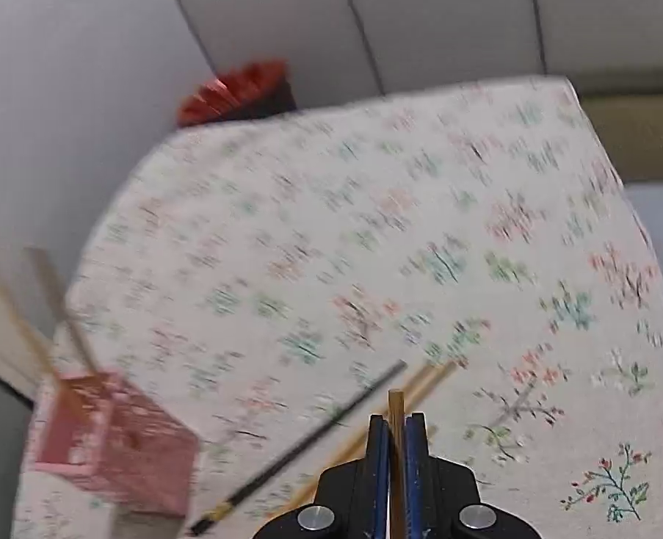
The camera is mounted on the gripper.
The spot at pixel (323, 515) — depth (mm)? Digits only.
74

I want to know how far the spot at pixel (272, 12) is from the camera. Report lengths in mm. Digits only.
930

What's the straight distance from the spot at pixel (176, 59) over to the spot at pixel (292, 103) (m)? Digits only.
0.312

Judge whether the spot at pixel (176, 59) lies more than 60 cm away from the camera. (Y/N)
Y

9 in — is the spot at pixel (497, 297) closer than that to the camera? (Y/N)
N

